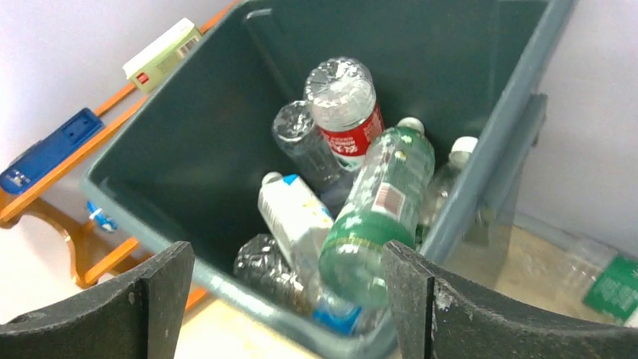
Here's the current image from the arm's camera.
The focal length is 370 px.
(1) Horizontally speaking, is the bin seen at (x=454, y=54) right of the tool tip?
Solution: Yes.
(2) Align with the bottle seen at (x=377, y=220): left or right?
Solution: Right!
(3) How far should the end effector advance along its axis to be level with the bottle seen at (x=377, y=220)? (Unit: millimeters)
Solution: 70 mm from the fingertips.
